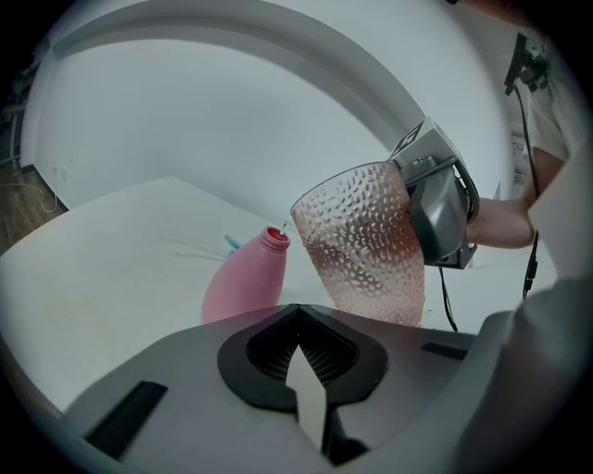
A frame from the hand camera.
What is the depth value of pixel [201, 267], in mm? 211 mm
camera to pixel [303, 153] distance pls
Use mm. 497 mm
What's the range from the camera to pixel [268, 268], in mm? 113 mm
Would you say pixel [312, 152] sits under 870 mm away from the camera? yes
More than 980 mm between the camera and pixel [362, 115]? no
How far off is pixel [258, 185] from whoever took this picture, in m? 0.527 m
